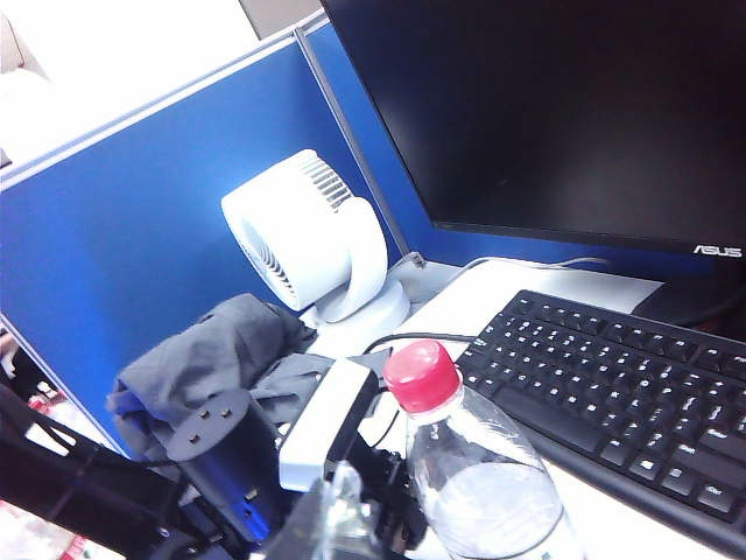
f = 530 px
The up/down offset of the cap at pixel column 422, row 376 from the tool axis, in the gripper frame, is 0.081 meters down.
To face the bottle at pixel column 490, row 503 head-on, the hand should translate 0.058 meters to the right and 0.136 meters down.
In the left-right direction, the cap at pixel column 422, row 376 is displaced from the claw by 0.026 meters to the right.
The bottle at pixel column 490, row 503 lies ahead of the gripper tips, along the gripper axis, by 0.095 meters.
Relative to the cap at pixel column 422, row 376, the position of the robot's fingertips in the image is lower.
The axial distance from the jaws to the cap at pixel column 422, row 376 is 0.120 meters.
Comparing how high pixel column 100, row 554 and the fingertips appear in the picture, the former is lower.
